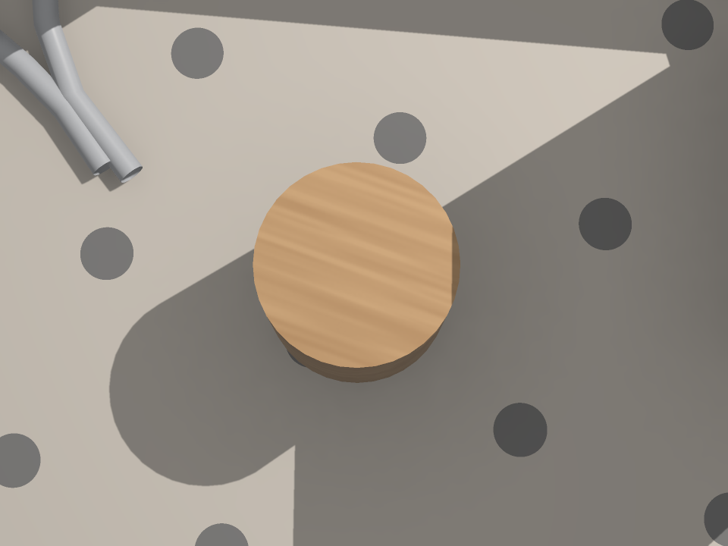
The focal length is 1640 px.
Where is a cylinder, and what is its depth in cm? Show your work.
Pixel: (356, 271)
Edges: (261, 224), (446, 316)
Size in the image = sqrt((446 - 261)**2 + (316 - 224)**2) = 207 px
Actual size ~ 4.6 cm
Distance from the camera = focal length * actual size / size in the image = 1640 * 4.6 / 207 = 36.4 cm
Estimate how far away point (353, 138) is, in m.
0.420
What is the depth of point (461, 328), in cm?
41.4
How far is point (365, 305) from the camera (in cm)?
36.1
